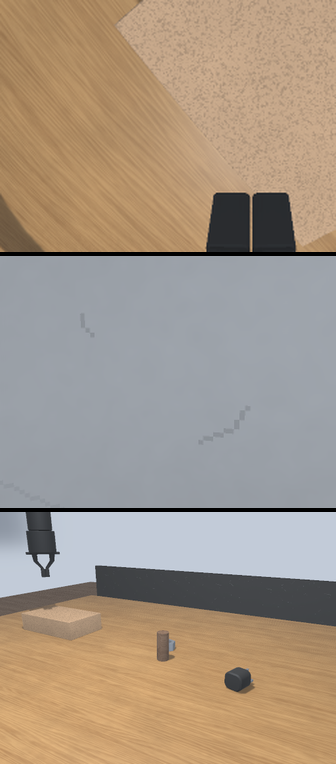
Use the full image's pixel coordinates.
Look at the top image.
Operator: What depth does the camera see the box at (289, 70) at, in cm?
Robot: approx. 18.6 centimeters
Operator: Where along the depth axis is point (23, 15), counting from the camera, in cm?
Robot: approx. 26.6 centimeters
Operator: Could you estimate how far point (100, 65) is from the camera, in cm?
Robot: approx. 26.9 centimeters
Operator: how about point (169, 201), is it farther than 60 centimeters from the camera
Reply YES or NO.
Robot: NO
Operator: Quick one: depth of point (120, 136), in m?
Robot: approx. 0.293 meters
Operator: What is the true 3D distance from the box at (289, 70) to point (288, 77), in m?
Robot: approx. 0.004 meters
